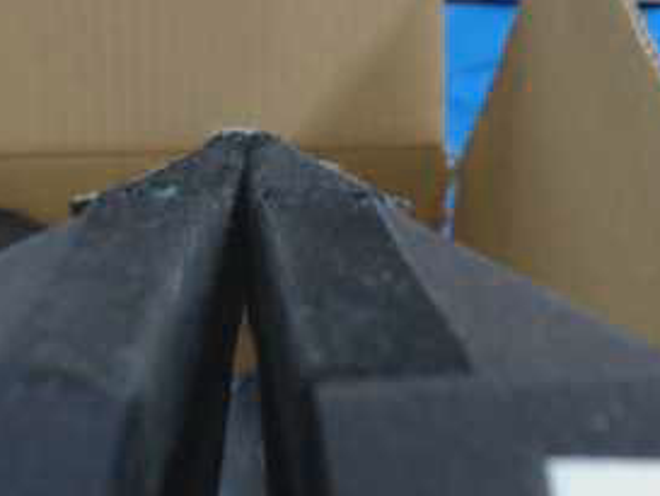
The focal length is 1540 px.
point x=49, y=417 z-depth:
7.5 centimeters.
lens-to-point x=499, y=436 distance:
7.5 centimeters.
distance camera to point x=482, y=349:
8.7 centimeters.
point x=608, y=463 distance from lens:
7.4 centimeters.
